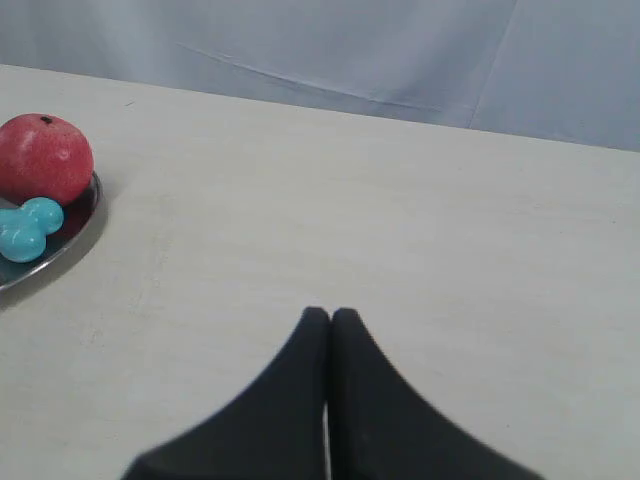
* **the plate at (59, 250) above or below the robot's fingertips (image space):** above
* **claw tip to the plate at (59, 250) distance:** 32.1cm
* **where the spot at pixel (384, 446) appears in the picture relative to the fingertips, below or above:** below
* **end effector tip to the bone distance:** 32.0cm
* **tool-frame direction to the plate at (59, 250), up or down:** down
